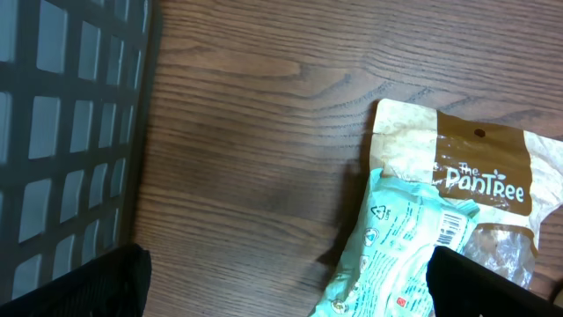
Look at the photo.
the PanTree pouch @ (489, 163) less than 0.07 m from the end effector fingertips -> No
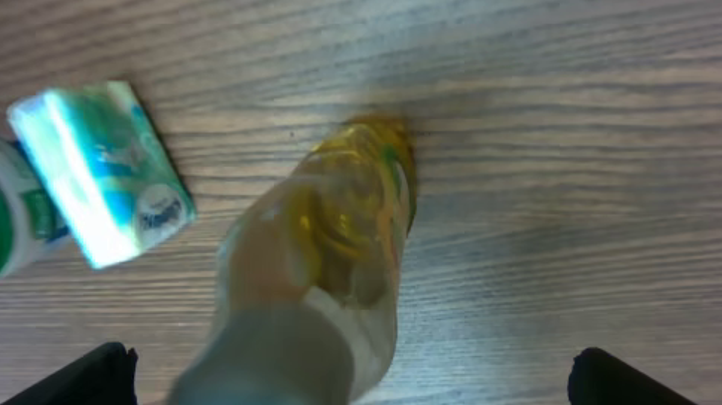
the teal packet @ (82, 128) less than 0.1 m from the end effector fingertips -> No
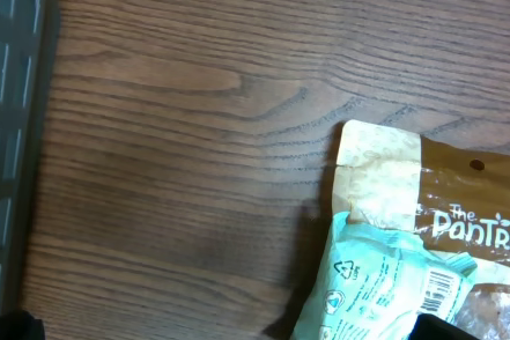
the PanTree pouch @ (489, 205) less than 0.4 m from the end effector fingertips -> Yes
